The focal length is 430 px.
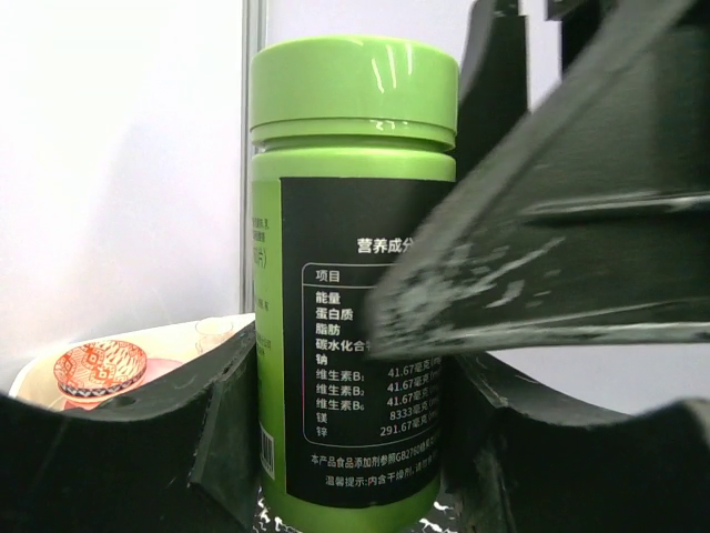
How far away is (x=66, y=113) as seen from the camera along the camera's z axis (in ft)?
1.872

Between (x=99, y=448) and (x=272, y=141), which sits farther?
(x=272, y=141)

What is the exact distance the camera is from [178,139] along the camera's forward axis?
718mm

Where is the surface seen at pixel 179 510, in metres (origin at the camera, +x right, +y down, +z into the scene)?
(-0.029, 0.039, 0.070)

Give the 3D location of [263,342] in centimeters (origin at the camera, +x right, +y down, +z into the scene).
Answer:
(-2.2, 1.7, 10.1)

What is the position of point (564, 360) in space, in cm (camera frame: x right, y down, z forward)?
(30.6, 13.2, 63.4)

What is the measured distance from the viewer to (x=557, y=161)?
0.084 metres

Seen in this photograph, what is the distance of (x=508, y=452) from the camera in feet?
0.231

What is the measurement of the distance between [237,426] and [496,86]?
128 mm

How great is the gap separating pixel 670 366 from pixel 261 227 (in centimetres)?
65.8

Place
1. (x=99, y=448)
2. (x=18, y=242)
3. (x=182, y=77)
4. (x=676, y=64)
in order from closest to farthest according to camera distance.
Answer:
(x=99, y=448), (x=676, y=64), (x=18, y=242), (x=182, y=77)

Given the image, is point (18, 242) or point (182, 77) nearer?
point (18, 242)

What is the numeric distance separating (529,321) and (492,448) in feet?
0.082

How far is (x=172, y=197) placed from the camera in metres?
0.744

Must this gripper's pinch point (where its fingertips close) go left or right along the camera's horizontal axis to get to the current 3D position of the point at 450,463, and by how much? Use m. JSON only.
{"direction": "right", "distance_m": 0.026}

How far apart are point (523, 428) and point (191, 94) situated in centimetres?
78.0

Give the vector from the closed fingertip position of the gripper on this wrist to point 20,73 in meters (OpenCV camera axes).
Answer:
(-0.405, -0.258, 0.370)

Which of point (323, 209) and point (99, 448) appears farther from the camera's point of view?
point (323, 209)

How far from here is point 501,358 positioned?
2.247 feet

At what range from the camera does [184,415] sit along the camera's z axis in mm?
69

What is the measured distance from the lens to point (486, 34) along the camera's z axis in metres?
0.140

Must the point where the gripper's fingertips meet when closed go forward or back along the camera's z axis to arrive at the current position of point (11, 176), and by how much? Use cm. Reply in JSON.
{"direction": "forward", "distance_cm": 39.2}

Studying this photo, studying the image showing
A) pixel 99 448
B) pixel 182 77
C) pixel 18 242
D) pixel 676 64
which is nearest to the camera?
pixel 99 448

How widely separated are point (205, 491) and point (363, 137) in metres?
0.072

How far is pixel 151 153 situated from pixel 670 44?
73.3 cm

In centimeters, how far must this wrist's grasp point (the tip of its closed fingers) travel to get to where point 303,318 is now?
6.0

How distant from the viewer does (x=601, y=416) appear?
0.216 feet
